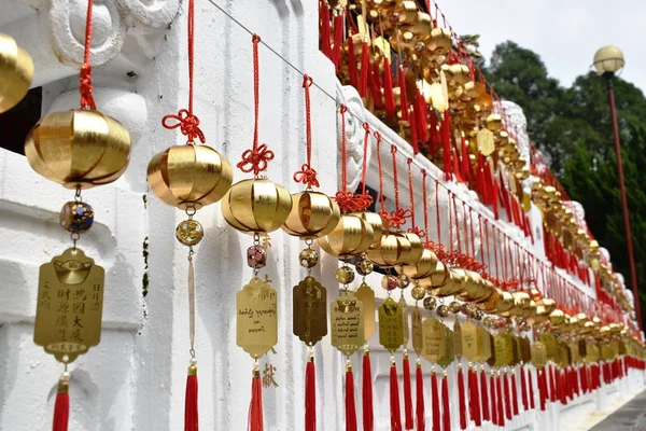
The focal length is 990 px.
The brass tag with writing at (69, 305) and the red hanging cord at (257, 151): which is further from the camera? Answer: The red hanging cord
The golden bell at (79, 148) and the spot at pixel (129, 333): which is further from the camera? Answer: The spot at pixel (129, 333)
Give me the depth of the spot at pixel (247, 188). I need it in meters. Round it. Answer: Roughly 0.85 m
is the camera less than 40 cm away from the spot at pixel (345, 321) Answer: No
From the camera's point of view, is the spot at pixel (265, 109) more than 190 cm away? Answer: No
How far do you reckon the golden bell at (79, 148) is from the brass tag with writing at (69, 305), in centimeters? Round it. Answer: Roughly 11 cm
